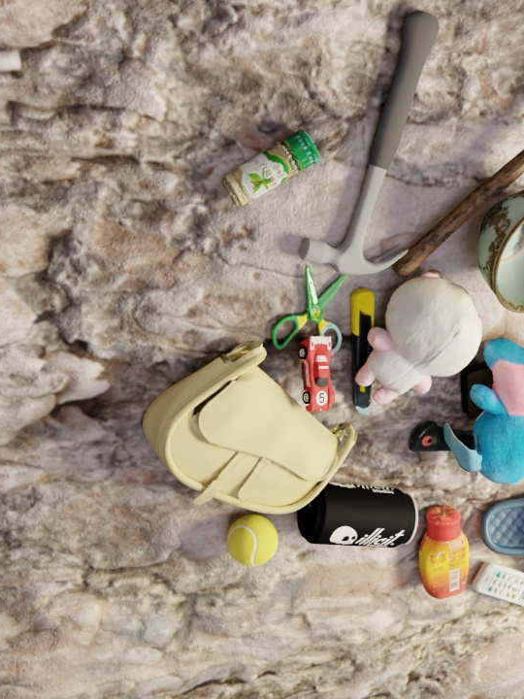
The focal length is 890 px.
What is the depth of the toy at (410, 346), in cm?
111.4
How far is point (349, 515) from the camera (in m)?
1.139
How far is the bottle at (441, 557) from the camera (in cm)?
127.6
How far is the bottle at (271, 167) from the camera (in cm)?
99.4
